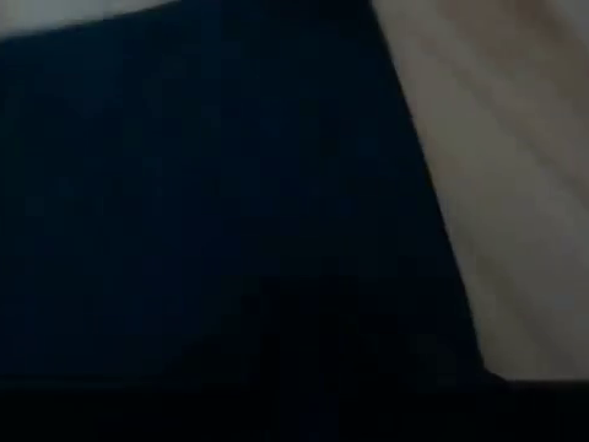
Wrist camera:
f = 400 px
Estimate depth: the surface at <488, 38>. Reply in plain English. The surface at <488, 38> appears at a camera distance of 11.4 centimeters.
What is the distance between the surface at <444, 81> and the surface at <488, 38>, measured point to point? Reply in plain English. The straight-line distance between the surface at <444, 81> and the surface at <488, 38> is 1.8 centimeters.
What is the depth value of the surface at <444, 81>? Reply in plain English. The surface at <444, 81> sits 11.2 centimeters from the camera.
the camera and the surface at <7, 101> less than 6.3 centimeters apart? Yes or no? no
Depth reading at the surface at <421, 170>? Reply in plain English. Seen from the camera, the surface at <421, 170> lies at a depth of 10.8 centimeters.
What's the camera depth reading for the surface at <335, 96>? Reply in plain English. The range from the camera to the surface at <335, 96> is 11.3 centimeters.
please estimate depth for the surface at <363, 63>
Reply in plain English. The camera is separated from the surface at <363, 63> by 11.4 centimeters.
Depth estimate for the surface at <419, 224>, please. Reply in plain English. The surface at <419, 224> appears at a camera distance of 10.6 centimeters.
